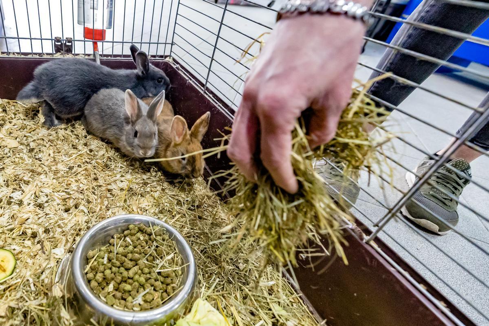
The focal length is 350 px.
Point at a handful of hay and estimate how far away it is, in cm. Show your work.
Position in the image: (312, 198)
Edges: (234, 247), (384, 76)
Size in pixels = √((384 − 234)² + (247 − 76)²) = 227 px
True size ≈ 24.5 cm
Depth = focal length × true size / size in pixels = 350 × 24.5 / 227 = 37.8 cm
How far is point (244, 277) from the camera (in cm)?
53.7
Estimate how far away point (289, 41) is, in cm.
28.2
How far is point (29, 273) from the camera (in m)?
0.47
